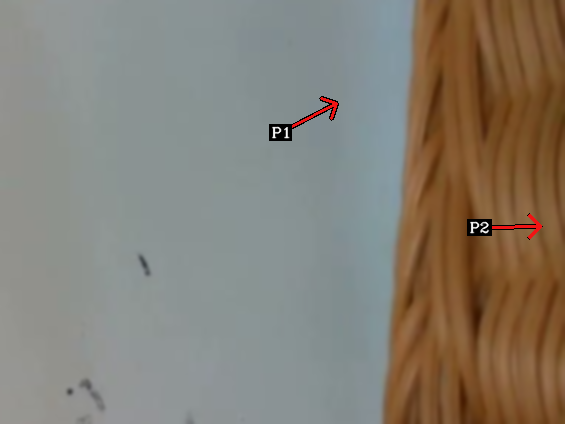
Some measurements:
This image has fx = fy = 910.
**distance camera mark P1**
13.3 inches.

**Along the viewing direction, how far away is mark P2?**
4.1 inches.

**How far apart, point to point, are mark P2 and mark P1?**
9.4 inches.

